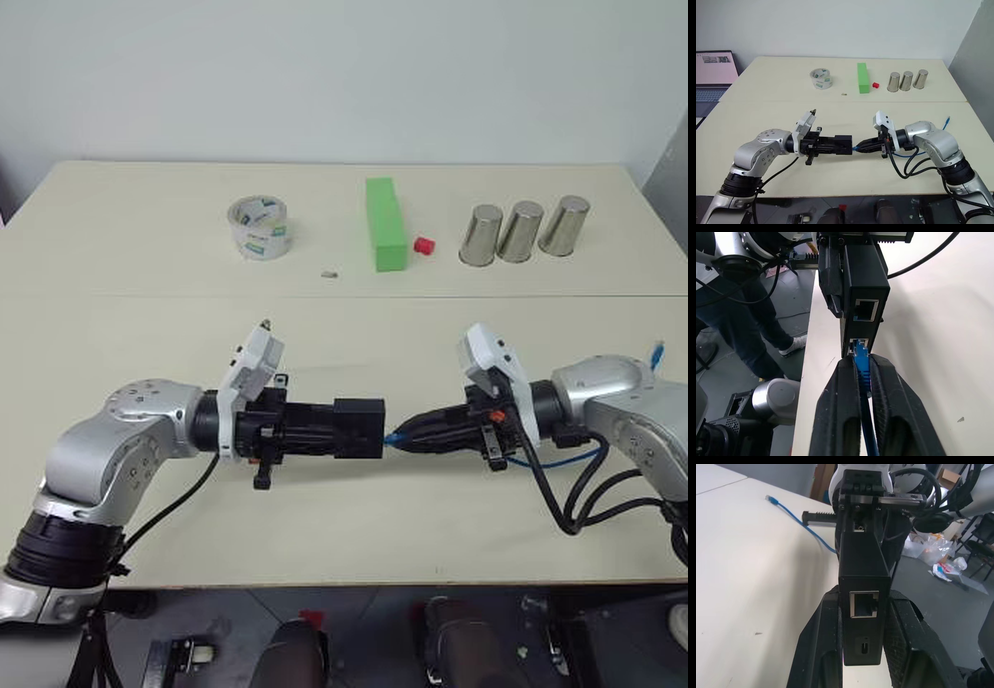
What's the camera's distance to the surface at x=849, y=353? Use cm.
11.7

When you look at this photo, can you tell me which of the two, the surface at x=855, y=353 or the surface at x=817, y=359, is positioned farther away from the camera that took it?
surface at x=817, y=359

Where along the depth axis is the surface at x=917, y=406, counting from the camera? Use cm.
6.2

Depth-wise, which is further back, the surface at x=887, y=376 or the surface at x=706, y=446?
surface at x=706, y=446

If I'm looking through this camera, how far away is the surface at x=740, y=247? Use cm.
25.5

